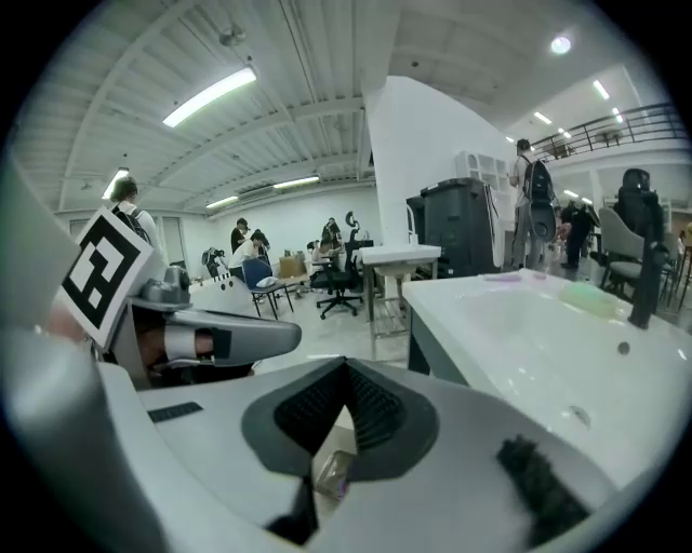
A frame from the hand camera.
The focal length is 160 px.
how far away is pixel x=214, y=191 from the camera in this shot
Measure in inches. 126.0 in.
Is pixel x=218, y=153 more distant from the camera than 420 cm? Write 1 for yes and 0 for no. 0
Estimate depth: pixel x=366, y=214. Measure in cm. 438.7 cm.
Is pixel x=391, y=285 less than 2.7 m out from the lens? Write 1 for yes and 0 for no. 1
